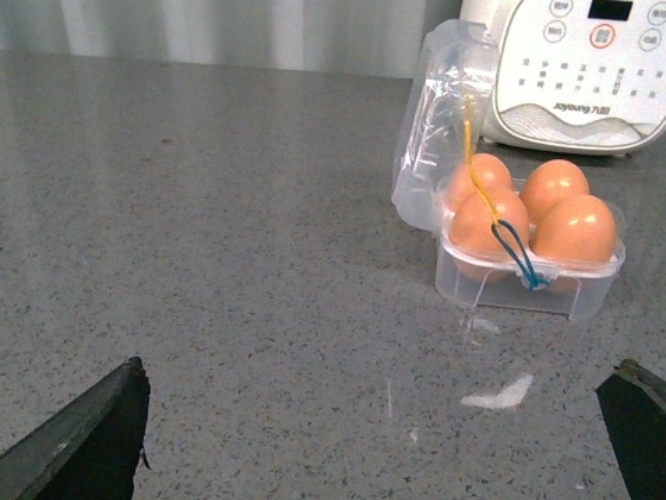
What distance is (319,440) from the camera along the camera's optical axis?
0.766 ft

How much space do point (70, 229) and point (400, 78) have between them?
51.7 centimetres

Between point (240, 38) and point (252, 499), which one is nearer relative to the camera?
point (252, 499)

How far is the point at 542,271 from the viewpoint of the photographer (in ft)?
0.97

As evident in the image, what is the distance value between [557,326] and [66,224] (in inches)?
12.57

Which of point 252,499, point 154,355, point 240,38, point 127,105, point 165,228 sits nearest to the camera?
point 252,499

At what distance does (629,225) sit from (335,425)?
0.30 m

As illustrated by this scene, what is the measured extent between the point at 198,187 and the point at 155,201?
0.126 ft

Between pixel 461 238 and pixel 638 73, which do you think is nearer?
pixel 461 238

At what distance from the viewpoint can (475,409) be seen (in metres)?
0.25

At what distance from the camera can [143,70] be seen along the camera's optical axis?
0.72 m

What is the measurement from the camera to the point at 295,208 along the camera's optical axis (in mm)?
413

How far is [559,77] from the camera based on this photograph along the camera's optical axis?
47.0 centimetres

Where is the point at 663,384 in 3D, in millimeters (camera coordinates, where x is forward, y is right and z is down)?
(91, 55, 22)

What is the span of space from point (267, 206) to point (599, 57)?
298 millimetres

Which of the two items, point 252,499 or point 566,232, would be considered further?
point 566,232

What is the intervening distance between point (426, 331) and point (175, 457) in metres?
0.14

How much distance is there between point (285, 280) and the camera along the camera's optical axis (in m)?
0.33

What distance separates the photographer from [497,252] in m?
0.30

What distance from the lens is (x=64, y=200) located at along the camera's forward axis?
40.5 cm

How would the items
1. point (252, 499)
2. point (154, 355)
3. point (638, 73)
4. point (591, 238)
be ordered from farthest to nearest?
point (638, 73) > point (591, 238) > point (154, 355) > point (252, 499)

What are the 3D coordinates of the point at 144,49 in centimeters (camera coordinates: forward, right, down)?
(76.1, -25.8, -27.4)

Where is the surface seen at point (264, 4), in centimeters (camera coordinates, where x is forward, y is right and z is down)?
(72.5, -8.9, -31.7)
